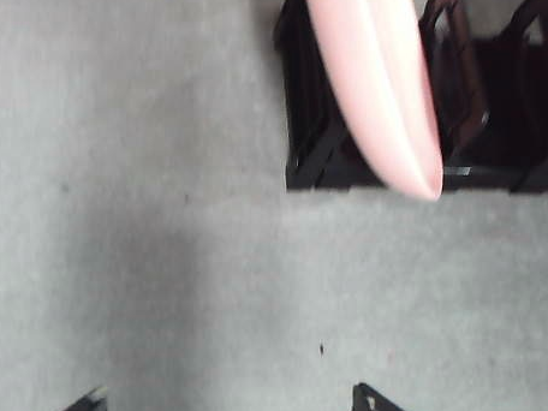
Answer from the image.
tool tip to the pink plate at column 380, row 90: 166 mm.
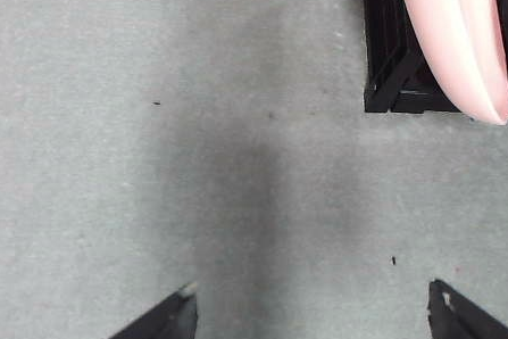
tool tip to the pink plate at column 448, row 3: 165 mm.
